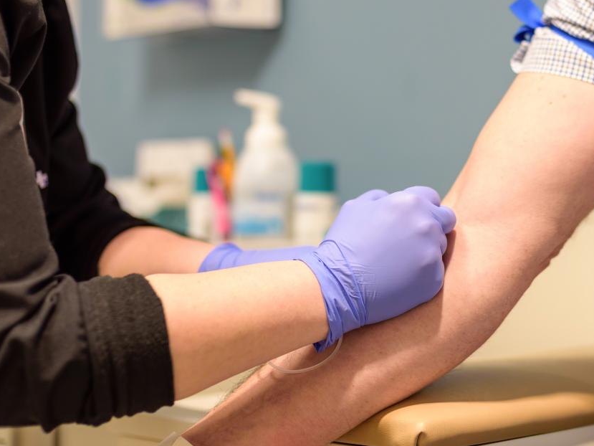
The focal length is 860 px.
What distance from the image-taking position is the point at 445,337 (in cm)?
76

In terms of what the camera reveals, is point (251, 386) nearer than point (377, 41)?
Yes

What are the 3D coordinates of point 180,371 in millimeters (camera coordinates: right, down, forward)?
(-81, 104, 608)

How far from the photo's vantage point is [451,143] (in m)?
1.50

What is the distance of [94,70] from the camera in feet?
7.47

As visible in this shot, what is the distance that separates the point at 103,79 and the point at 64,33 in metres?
1.26

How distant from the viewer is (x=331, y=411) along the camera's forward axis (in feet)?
2.34

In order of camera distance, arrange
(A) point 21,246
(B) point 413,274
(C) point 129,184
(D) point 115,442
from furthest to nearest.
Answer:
(C) point 129,184 → (D) point 115,442 → (B) point 413,274 → (A) point 21,246

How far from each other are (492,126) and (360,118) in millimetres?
847

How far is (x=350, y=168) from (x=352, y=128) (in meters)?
0.08

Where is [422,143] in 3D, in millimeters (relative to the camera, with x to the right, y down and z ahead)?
(228, -144, 1549)

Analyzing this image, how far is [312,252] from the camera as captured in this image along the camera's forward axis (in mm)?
764

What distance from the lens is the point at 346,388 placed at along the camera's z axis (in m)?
0.72

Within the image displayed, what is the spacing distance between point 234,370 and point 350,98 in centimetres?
111

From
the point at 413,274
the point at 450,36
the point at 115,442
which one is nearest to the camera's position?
the point at 413,274

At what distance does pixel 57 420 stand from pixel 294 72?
129cm

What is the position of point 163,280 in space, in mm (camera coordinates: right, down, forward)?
(-98, 42, 634)

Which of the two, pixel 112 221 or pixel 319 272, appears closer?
pixel 319 272

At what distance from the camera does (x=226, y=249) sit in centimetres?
102

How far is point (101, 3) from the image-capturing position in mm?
2250

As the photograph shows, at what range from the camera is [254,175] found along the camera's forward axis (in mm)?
1631

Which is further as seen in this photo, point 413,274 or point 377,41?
point 377,41

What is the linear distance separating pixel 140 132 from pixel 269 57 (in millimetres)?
460
